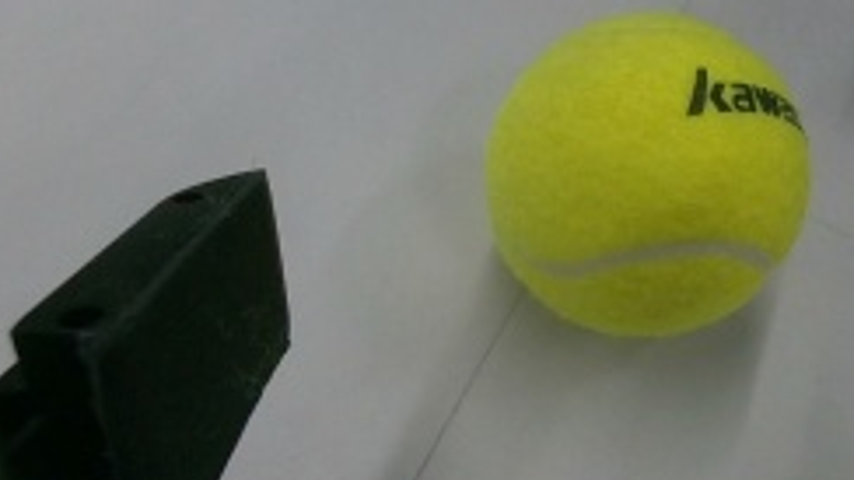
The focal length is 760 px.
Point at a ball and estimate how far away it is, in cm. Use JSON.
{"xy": [649, 173], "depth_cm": 12.9}
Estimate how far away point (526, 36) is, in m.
0.224
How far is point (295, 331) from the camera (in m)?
0.166
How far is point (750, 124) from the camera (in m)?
0.133
